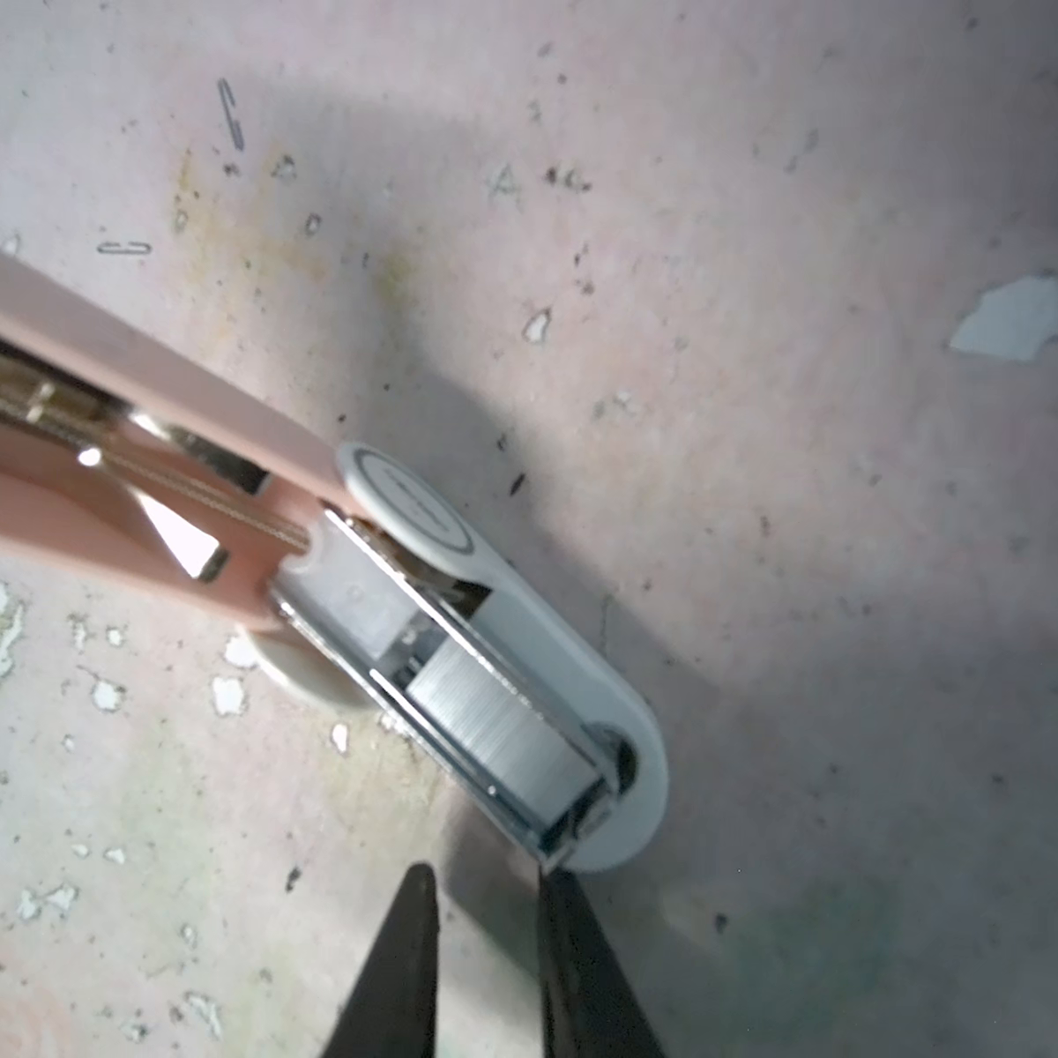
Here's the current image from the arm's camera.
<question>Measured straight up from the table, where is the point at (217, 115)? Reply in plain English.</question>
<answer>The point at (217, 115) is 0.000 m above the table.</answer>
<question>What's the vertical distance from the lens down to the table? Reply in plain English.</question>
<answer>The camera is 0.092 m above the table.</answer>
